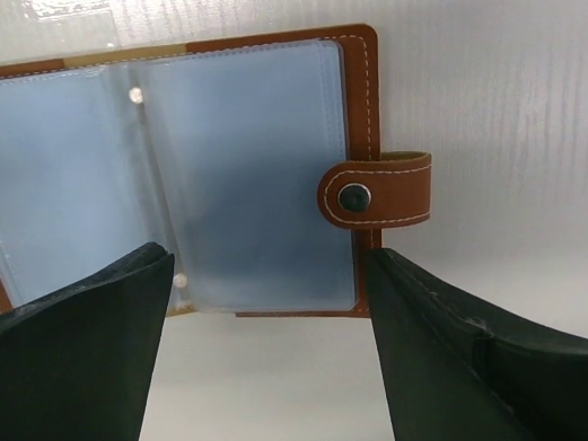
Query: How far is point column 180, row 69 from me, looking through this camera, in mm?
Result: around 144 mm
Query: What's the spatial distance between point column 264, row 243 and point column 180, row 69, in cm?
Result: around 6.8 cm
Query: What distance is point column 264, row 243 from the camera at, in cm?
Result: around 16.4 cm
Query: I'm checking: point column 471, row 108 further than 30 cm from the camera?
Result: no
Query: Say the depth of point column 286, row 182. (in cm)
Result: around 15.5 cm
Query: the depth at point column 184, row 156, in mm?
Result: around 153 mm
